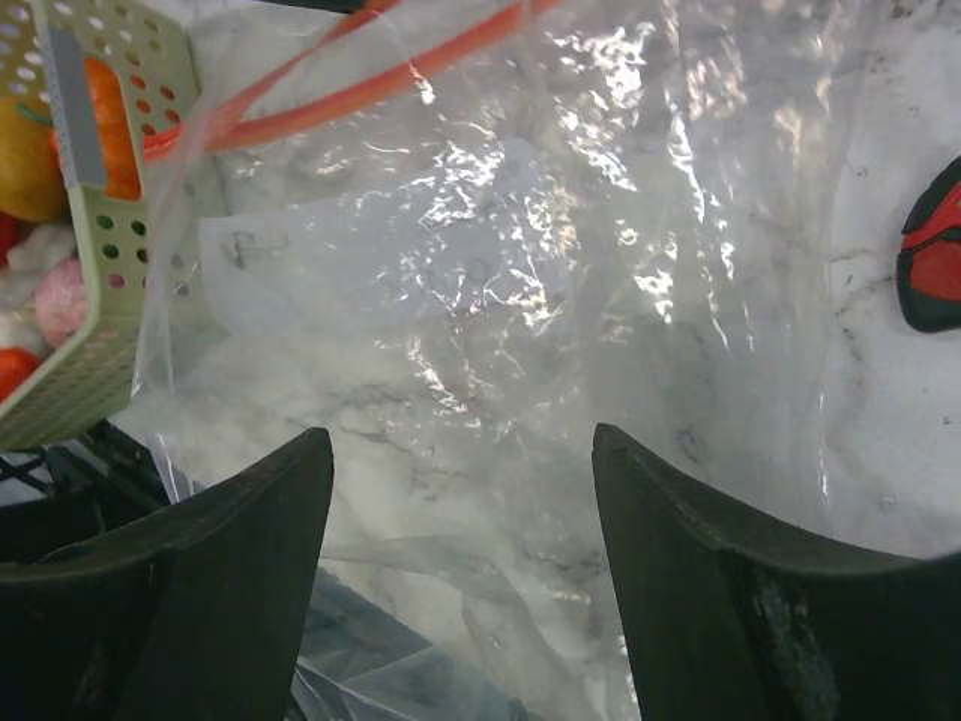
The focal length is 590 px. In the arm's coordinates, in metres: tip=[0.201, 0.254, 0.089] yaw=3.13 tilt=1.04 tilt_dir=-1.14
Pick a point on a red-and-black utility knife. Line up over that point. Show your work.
Red-and-black utility knife: at (928, 259)
Going straight down, the gripper lands at: (594, 421)
Error right in the image ≈ 0.097 m
Error up in the image ≈ 0.044 m
Image right, in the arm's axes = (cos(yaw), sin(yaw)) = (cos(3.13), sin(3.13)) = (-1.000, 0.012)
Image up, in the arm's axes = (-sin(yaw), cos(yaw)) = (-0.012, -1.000)
Move = error right * image right + error up * image up = 0.097 * (-1.000, 0.012) + 0.044 * (-0.012, -1.000) = (-0.098, -0.043) m
New position = tip + move = (0.201, 0.254) + (-0.098, -0.043) = (0.103, 0.211) m
Distance to move = sqrt((-0.098)^2 + (-0.043)^2) = 0.107 m
Lined up to begin with (within 0.02 m)? 0.107 >= 0.02, so no
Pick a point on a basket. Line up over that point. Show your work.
Basket: at (81, 383)
Going straight down, the gripper lands at: (594, 421)
Error right in the image ≈ -0.279 m
Error up in the image ≈ 0.014 m
Image right, in the arm's axes = (cos(yaw), sin(yaw)) = (cos(3.13), sin(3.13)) = (-1.000, 0.012)
Image up, in the arm's axes = (-sin(yaw), cos(yaw)) = (-0.012, -1.000)
Move = error right * image right + error up * image up = -0.279 * (-1.000, 0.012) + 0.014 * (-0.012, -1.000) = (0.279, -0.017) m
New position = tip + move = (0.201, 0.254) + (0.279, -0.017) = (0.480, 0.237) m
Distance to move = sqrt(0.279^2 + (-0.017)^2) = 0.280 m
Lined up to begin with (within 0.02 m)? 0.280 >= 0.02, so no
